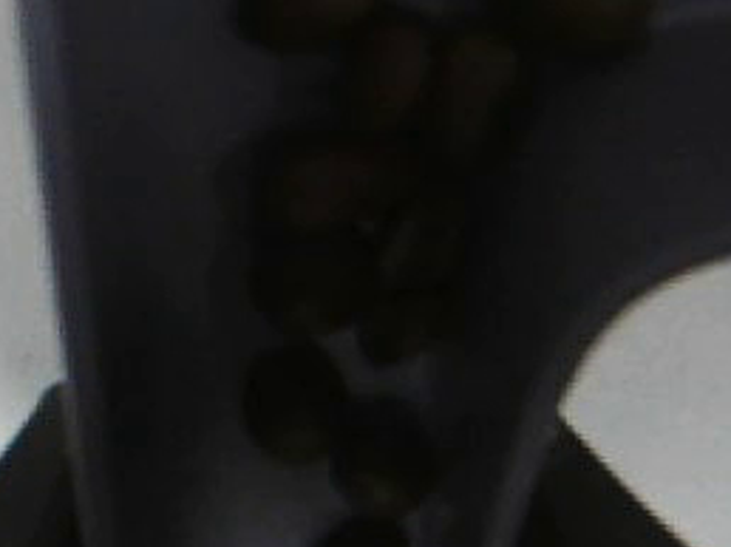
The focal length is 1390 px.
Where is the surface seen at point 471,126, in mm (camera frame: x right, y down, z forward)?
(8, -11, 101)

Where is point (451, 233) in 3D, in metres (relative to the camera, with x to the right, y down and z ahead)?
(0.007, -0.003, 0.107)

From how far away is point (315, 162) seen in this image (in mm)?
103

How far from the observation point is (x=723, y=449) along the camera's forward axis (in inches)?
4.91

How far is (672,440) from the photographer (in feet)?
0.41

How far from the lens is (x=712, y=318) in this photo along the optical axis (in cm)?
11.5

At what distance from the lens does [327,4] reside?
97 millimetres

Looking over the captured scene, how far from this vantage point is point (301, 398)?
11.3cm

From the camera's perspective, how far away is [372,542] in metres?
0.12

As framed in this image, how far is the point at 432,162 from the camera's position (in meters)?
0.10

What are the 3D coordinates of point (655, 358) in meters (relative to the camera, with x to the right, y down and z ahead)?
(0.024, 0.007, 0.118)

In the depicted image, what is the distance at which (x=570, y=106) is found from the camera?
100 millimetres
